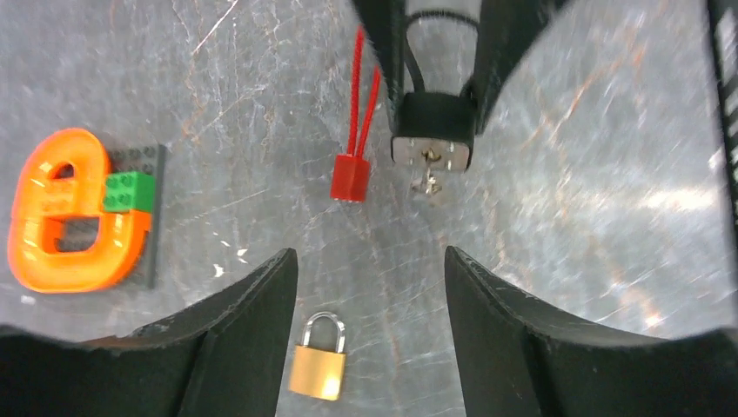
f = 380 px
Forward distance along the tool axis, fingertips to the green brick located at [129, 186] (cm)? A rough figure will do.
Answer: 13
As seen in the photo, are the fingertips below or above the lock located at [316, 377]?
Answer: above
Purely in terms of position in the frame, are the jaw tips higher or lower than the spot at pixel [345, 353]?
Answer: higher
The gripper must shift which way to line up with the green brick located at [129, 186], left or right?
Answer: left
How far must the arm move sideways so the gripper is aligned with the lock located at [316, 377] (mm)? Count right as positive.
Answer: -38
